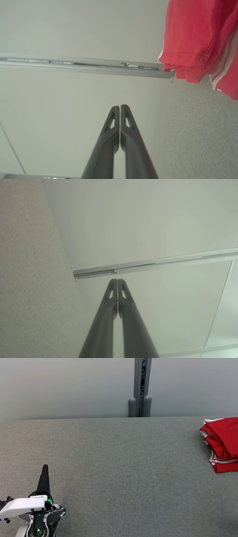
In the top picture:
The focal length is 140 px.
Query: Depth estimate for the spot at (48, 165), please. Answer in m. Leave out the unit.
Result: 1.060
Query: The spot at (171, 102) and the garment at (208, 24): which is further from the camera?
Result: spot at (171, 102)
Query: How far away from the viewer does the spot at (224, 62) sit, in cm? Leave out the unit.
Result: 18.8
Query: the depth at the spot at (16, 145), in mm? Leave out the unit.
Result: 987
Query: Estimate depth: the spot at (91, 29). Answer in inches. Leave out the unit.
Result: 25.6
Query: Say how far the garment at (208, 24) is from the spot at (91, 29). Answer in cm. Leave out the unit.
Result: 56.1
